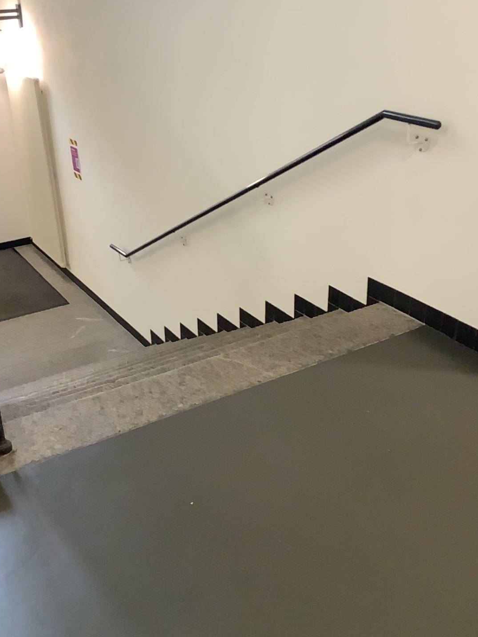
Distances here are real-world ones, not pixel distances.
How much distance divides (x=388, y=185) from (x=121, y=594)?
210 centimetres

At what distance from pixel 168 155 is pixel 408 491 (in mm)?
3323

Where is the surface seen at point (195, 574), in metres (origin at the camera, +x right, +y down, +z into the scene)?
(-0.12, 0.69, 1.90)

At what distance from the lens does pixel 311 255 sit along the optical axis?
12.5 ft

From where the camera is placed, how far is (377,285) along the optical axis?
3405mm

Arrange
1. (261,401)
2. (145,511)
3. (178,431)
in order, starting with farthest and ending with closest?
(261,401)
(178,431)
(145,511)

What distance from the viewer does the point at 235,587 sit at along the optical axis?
1.86m

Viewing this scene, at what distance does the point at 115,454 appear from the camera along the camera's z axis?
2386 mm

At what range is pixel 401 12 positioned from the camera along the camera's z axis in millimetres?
2827

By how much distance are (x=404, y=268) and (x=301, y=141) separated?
2.90 ft

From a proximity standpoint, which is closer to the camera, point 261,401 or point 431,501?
point 431,501

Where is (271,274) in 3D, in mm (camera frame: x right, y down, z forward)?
(193, -258, 4183)

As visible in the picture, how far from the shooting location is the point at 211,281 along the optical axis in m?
4.83

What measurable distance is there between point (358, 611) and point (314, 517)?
0.35 m

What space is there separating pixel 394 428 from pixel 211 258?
2492mm

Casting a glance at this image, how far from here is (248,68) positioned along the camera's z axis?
3830 millimetres

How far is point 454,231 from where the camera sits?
2895 millimetres

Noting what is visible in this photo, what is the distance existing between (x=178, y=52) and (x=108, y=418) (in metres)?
2.79

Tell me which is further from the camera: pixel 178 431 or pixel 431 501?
pixel 178 431

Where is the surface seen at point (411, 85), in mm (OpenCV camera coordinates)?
(707, -956, 2888)

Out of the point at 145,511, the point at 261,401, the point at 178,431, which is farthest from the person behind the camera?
the point at 261,401

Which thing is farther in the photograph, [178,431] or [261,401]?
[261,401]

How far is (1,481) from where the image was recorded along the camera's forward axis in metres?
2.26
